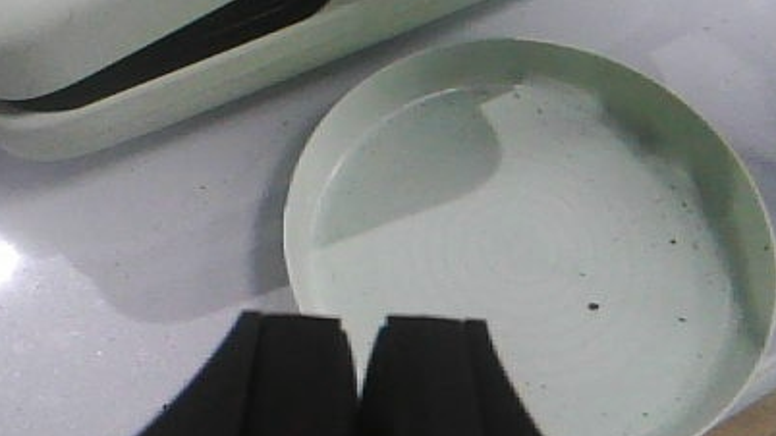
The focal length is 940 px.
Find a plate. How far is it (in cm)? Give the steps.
Pixel: (527, 188)
Edge pixels: (320, 126), (761, 353)
Apparent span = sqrt((761 - 320)^2 + (353 - 126)^2) = 496 px
Physical span ≈ 18.4 cm
Distance from the camera = focal length * physical span / apparent span = 940 * 18.4 / 496 = 34.9 cm
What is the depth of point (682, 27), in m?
0.44
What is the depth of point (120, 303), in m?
0.36
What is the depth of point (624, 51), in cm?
43.0
